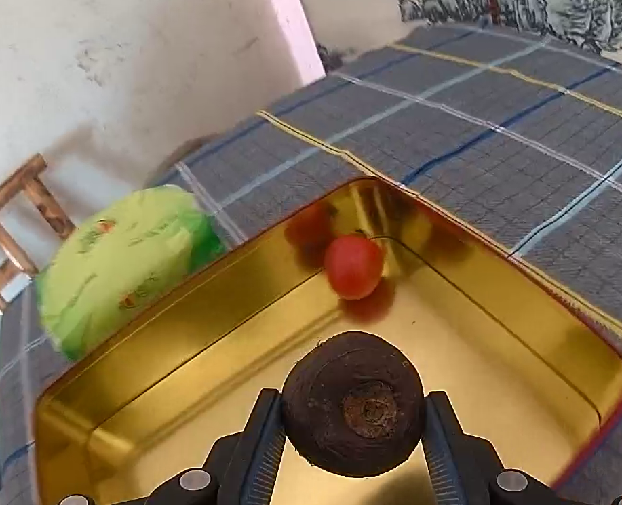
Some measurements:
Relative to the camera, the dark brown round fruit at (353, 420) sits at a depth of 4.0 inches.
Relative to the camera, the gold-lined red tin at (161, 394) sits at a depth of 8.9 inches.
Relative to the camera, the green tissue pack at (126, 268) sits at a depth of 9.7 inches.
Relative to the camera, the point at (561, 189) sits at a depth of 9.6 inches.
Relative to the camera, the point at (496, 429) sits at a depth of 6.2 inches.
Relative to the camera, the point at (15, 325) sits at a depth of 13.7 inches.
